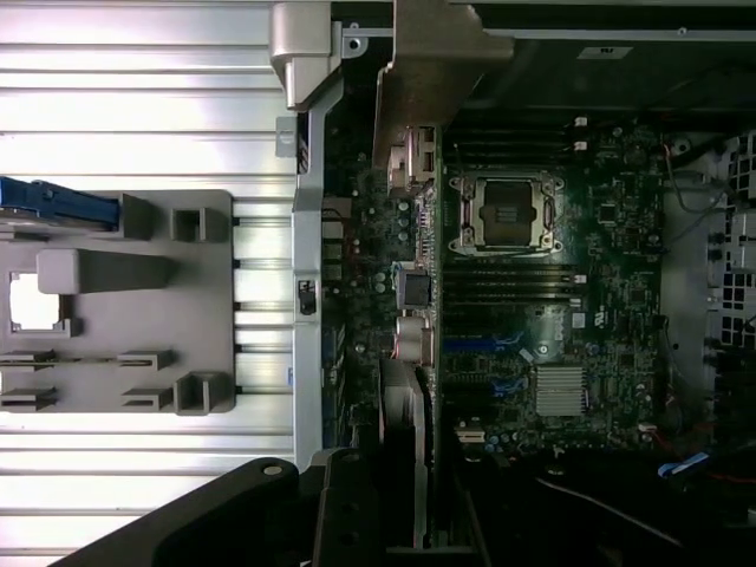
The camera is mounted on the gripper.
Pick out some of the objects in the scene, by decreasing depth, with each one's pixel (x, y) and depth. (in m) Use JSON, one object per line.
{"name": "gray plastic tray", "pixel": [190, 320], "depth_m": 0.436}
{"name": "green motherboard", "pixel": [549, 336], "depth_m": 0.422}
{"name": "blue plastic part", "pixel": [501, 389], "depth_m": 0.421}
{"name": "silver heatsink", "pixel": [560, 391], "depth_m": 0.420}
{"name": "blue plastic part", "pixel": [474, 344], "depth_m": 0.420}
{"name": "blue plastic part", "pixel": [669, 470], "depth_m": 0.334}
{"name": "blue plastic part", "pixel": [50, 202], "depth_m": 0.309}

